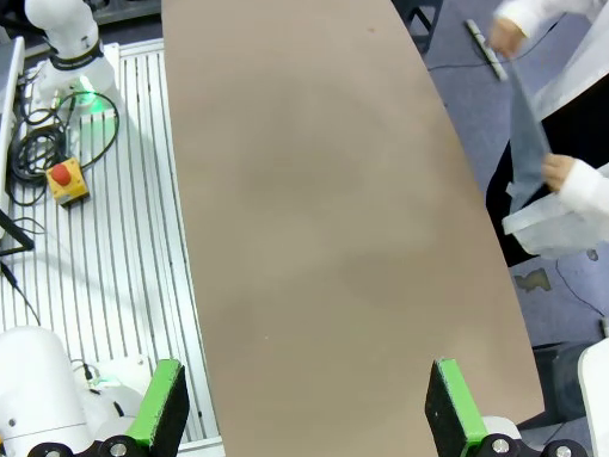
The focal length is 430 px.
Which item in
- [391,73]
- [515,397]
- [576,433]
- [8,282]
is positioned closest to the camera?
[515,397]

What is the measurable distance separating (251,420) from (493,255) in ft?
1.82

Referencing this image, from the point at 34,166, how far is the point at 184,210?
1.524 ft

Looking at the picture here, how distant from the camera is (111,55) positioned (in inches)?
39.76

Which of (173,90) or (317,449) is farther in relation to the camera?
(173,90)

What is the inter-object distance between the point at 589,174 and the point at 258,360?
641mm

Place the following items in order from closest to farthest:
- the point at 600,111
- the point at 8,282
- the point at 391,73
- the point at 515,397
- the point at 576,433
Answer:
the point at 600,111
the point at 515,397
the point at 8,282
the point at 391,73
the point at 576,433

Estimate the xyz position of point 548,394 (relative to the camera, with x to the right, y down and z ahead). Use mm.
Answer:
(830, 545, 1221)

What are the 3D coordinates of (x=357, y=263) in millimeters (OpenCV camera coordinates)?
(94, 60, 757)

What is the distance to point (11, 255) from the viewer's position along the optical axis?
0.80m

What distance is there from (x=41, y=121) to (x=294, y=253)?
0.70m

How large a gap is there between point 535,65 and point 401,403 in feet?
8.59

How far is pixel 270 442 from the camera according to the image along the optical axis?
62.1cm

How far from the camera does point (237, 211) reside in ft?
2.50

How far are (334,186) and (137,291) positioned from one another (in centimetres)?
44.0

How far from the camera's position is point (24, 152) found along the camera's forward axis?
2.870ft

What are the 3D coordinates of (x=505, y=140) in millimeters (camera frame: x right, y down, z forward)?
(1071, -483, 2112)

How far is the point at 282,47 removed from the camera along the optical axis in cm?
92.9

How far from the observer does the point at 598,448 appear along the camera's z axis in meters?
0.69

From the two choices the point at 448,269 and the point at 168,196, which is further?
the point at 168,196

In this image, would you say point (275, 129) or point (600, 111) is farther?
point (275, 129)

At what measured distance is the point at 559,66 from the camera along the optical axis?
249.5cm

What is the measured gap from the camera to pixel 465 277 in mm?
780
